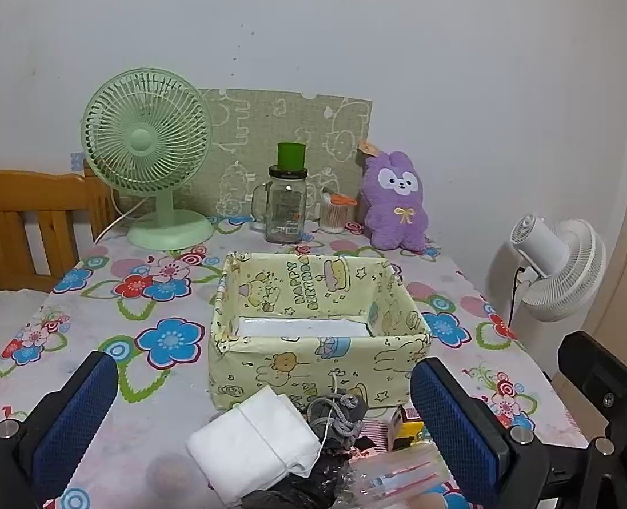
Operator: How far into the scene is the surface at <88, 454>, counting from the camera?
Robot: Close to 22.8 centimetres.
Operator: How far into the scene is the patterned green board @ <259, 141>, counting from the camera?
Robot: Close to 72.1 centimetres.
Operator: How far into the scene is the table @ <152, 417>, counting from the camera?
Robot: Close to 28.6 centimetres.
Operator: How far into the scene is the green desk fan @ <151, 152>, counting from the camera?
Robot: Close to 47.9 centimetres.
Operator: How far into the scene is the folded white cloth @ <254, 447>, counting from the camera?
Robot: Close to 23.2 centimetres.
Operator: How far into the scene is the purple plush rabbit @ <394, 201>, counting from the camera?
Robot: Close to 69.1 centimetres.
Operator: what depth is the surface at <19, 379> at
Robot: 27.2 centimetres from the camera.
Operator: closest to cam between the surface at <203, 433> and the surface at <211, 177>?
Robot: The surface at <203, 433> is in front.
